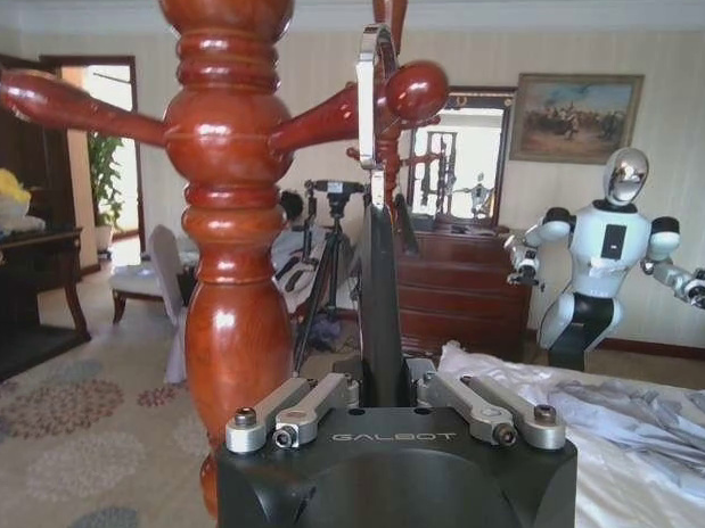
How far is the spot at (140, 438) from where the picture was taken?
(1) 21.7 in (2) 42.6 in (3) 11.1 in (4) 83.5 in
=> (4)
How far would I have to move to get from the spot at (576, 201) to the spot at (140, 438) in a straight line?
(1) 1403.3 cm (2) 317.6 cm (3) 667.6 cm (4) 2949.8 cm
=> (2)
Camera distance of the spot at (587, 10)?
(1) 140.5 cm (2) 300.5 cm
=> (2)
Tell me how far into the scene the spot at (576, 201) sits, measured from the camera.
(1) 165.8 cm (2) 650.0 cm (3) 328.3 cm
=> (3)
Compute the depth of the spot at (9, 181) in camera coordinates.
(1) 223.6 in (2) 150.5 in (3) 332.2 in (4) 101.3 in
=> (4)
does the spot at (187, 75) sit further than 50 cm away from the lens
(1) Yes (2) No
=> (2)
